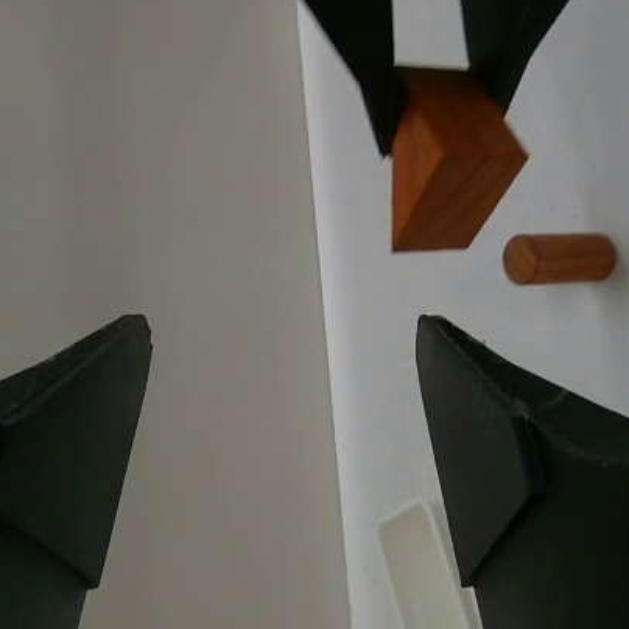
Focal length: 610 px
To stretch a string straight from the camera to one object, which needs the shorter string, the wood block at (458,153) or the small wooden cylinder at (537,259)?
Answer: the wood block
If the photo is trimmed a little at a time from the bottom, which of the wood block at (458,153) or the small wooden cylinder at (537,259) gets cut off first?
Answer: the small wooden cylinder
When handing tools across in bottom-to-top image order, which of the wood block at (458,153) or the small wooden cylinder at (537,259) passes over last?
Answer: the wood block
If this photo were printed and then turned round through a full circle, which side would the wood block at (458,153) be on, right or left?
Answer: right
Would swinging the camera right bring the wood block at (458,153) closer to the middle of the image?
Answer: yes
